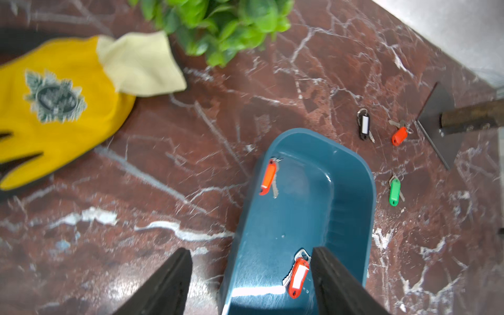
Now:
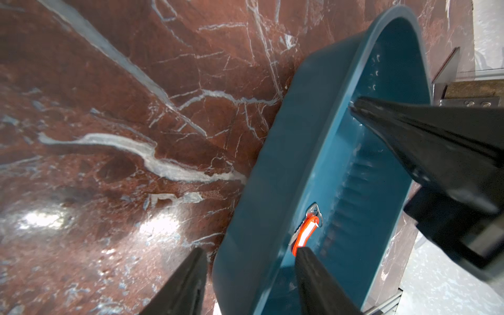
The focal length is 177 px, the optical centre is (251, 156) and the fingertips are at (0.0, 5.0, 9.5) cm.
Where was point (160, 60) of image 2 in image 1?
[180, 182]
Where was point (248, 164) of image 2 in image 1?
[235, 224]
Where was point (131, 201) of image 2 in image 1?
[169, 255]
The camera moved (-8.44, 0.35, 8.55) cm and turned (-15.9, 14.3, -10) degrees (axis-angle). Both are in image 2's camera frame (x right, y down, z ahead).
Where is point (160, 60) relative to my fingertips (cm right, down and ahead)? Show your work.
Match in image 1: (180, 182)
Lens distortion: small, but non-square pixels can throw off triangulation
Estimated depth ≈ 9.8 cm
Right of the camera ≈ -5.0 cm
Down from the camera ≈ -5.0 cm
From the fingertips = (right, down, depth) - fingertips = (-5.0, -5.0, 9.8) - (0.0, 5.0, 9.5) = (-5.0, -10.0, 0.3) cm
Would the fingertips close on that exact spot? no
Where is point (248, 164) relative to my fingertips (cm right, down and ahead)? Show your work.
Match in image 1: (235, 224)
Lens distortion: small
With the camera's turn undone = (235, 224) rotated by (15.9, -14.3, 10) degrees = (183, 167)
Parallax in x = 183 - 248 = -65 px
Pixels from centre = 183 - 251 = -68 px
Depth = (focal length · move right - pixels from centre · move ahead) / parallax = (177 · (-8.44) - (-68) · 8.55) / (-65) = (-1493.88 - (-581.4)) / (-65) = -912.48 / (-65) = 14.0 cm
Right of the camera = (x - centre x) · depth / focal length = (248 - 251) · 14.0 / 177 = -0.2 cm
Down from the camera = (y - centre y) · depth / focal length = (164 - 156) · 14.0 / 177 = 0.6 cm
From the fingertips = (right, down, depth) - fingertips = (-0.2, 0.6, 14.0) - (0.0, 5.0, 9.5) = (-0.2, -4.4, 4.5) cm
Would the fingertips close on that exact spot? no
